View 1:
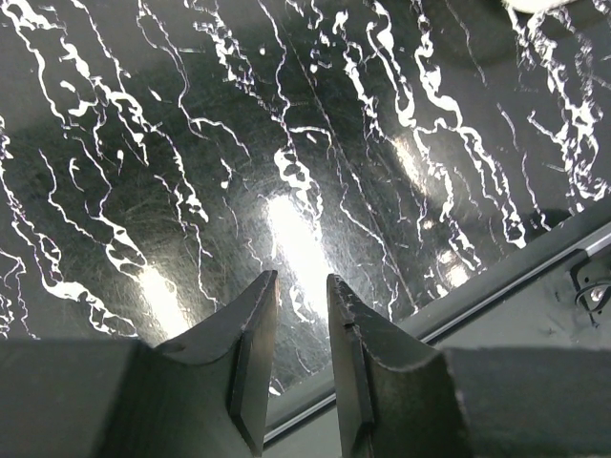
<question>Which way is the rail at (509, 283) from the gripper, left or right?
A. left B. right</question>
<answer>B.</answer>
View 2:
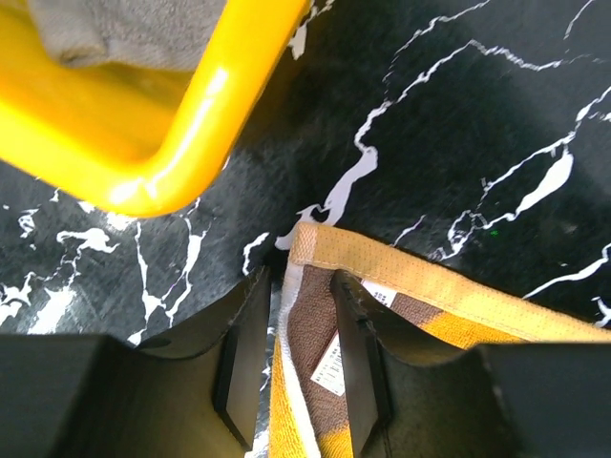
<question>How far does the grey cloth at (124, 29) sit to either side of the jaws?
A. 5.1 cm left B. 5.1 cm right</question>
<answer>A.</answer>
